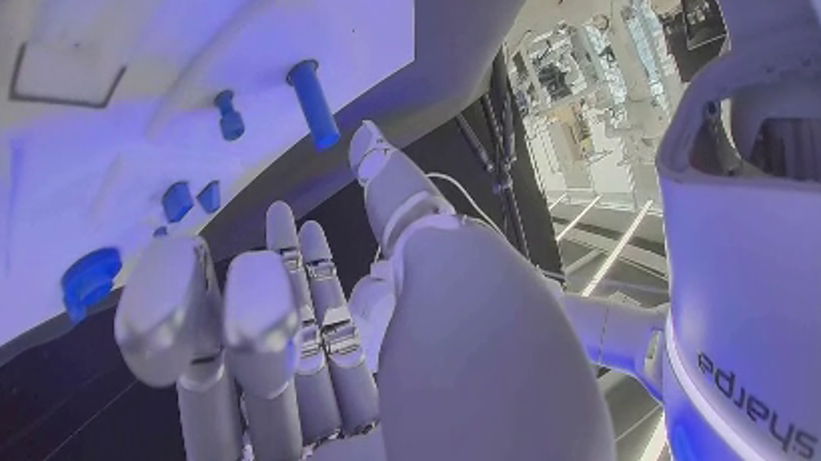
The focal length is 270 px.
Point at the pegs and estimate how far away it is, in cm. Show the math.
Position in the image: (313, 101)
Edges: (299, 62), (325, 148)
Apparent size = √((325 − 299)² + (148 − 62)²) = 90 px
True size ≈ 4.8 cm
Distance = focal length × true size ÷ apparent size = 270 × 4.8 ÷ 90 = 14.4 cm
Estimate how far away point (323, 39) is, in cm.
13.6
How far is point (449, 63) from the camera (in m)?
0.286
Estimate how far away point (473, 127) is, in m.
0.655
